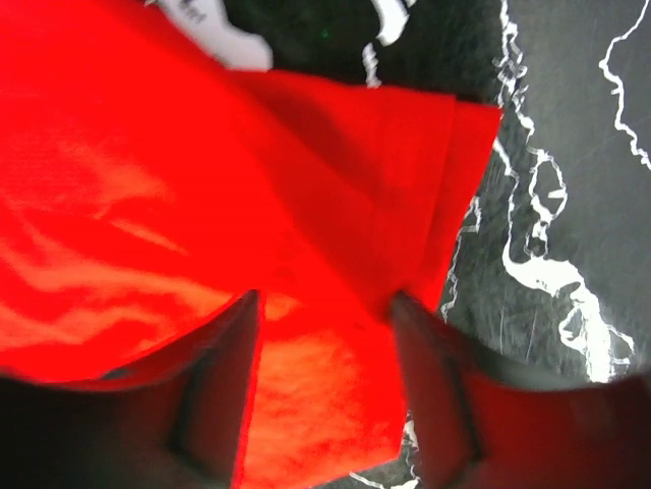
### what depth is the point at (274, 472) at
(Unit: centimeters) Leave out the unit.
22.6

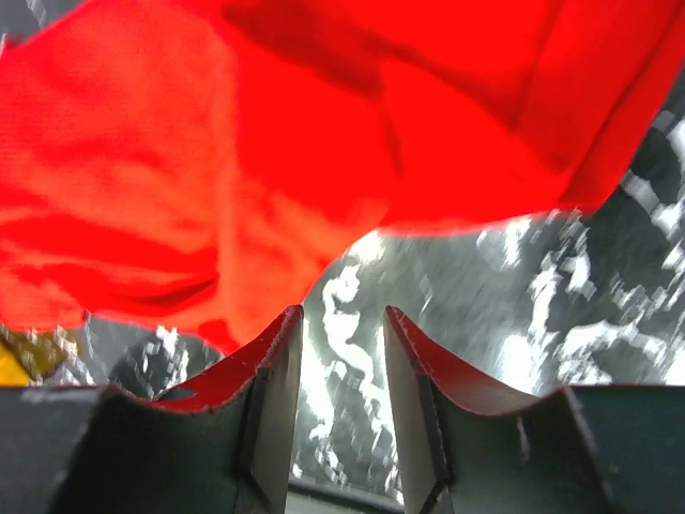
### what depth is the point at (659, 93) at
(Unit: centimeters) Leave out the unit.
14.7

